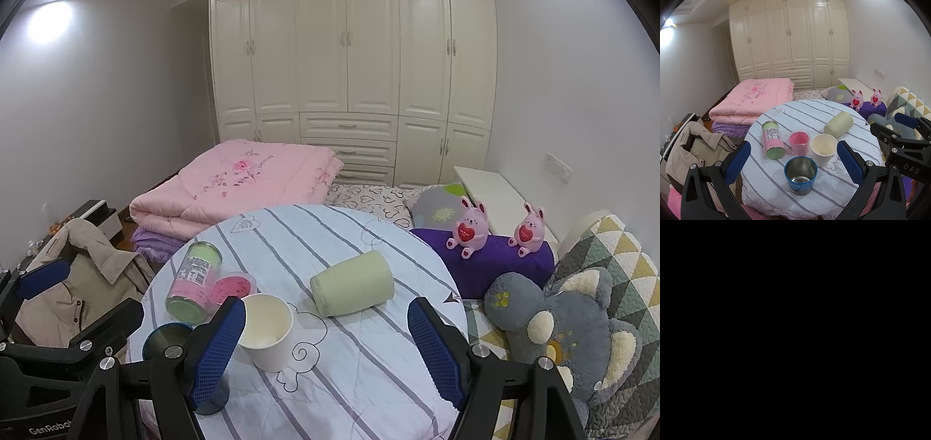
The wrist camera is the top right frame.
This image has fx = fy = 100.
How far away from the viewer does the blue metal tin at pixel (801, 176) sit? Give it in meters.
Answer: 0.256 meters.
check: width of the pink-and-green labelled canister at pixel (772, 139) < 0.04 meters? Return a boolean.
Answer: False
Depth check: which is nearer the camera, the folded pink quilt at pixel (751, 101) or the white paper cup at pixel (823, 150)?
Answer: The white paper cup.
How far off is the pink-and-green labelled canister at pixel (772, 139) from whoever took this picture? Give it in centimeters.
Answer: 30.7 centimeters.
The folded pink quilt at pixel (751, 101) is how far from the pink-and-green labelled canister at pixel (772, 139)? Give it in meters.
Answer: 0.815 meters.
